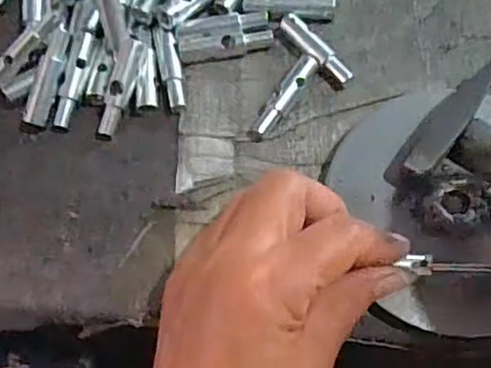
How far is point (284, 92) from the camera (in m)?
0.325
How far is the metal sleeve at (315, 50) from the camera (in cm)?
33.8
